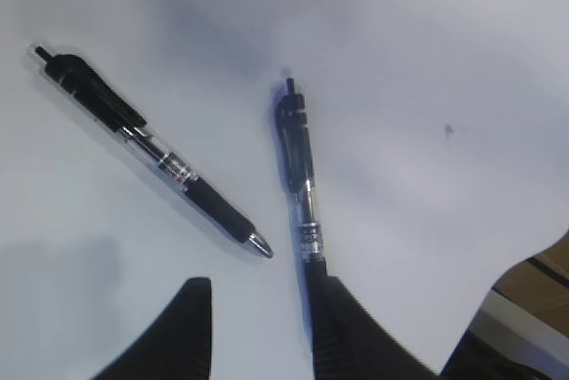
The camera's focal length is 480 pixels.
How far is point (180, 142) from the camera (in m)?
0.242
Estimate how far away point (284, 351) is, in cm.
25.1
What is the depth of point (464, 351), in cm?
58.5
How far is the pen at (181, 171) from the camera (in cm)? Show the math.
Real size ≈ 14.6 cm
Edges: (44, 48), (272, 252)
Size in pixels = √((272 - 44)² + (252 - 48)²) = 306 px
Distance from the camera = focal length × real size / size in pixels = 480 × 14.6 / 306 = 22.9 cm
